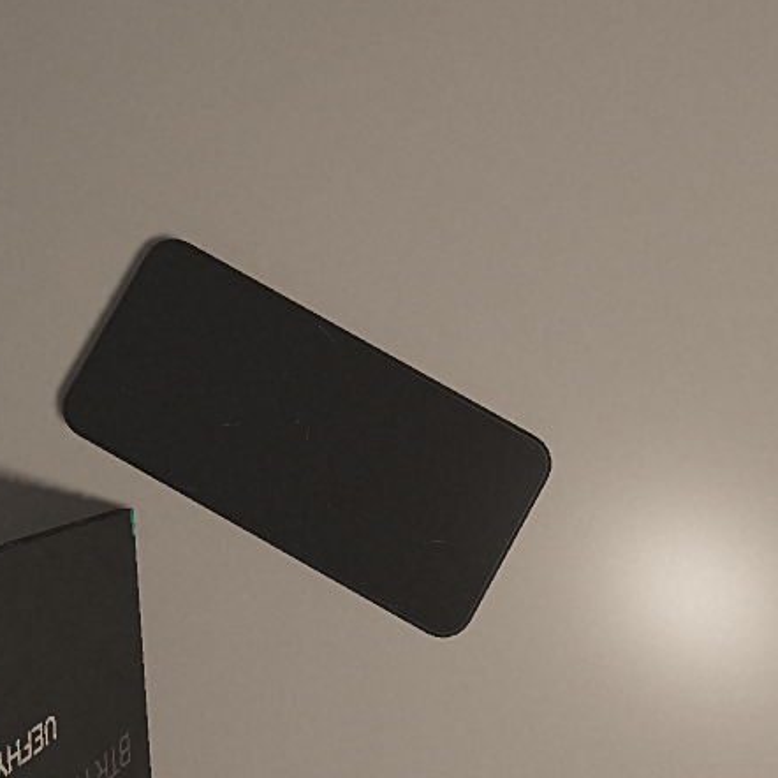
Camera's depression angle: 87°
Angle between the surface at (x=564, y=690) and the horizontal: 0°
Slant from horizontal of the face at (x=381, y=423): 0°
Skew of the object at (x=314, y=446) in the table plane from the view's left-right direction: 29°
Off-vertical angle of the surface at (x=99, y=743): 13°
